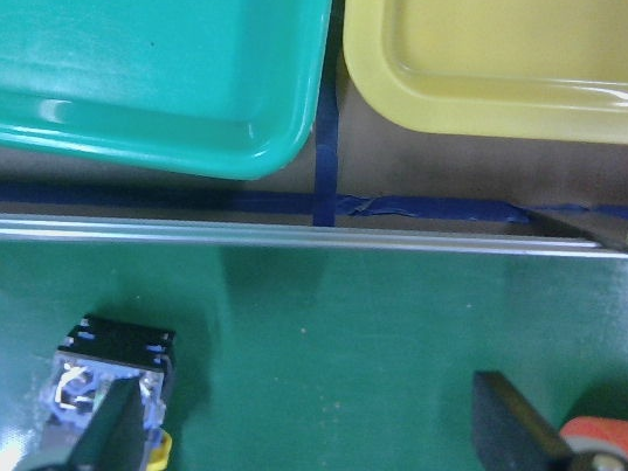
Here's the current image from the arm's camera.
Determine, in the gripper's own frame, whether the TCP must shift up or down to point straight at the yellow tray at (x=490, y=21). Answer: Up
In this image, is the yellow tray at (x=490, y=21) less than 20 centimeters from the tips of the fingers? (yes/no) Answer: Yes
